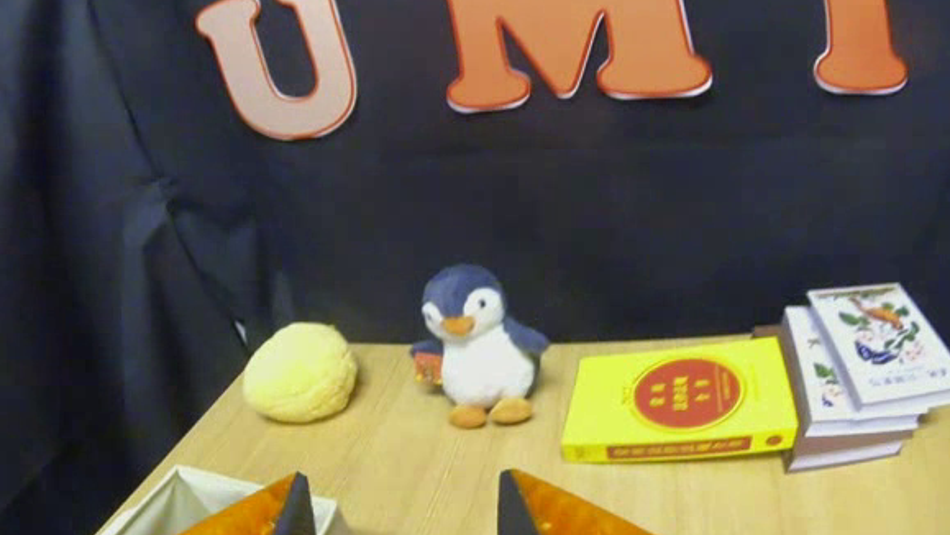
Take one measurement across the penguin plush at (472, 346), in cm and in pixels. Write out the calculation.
Actual size ≈ 13.9 cm
Edges: (430, 339), (538, 357)
Size in pixels = sqrt((538 - 430)^2 + (357 - 339)^2) = 109 px
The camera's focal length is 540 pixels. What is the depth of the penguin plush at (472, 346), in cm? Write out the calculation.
Depth = focal length * actual size / size in pixels = 540 * 13.9 / 109 = 68.9 cm
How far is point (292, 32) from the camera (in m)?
0.777
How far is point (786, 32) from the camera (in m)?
0.482
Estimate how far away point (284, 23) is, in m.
0.775
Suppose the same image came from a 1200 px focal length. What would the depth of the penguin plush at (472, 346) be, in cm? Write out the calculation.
Depth = focal length * actual size / size in pixels = 1200 * 13.9 / 109 = 153.0 cm
